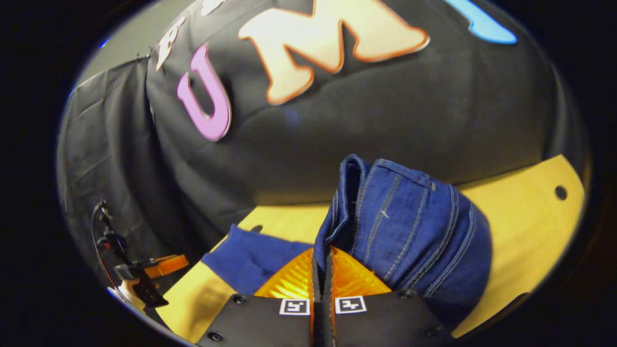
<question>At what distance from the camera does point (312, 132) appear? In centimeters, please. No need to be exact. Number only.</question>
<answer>34</answer>
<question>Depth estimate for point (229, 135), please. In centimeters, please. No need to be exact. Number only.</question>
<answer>41</answer>
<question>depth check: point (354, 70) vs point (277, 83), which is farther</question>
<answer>point (277, 83)</answer>
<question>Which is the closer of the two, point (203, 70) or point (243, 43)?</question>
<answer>point (243, 43)</answer>
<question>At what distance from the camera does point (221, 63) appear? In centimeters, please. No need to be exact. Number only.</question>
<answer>30</answer>
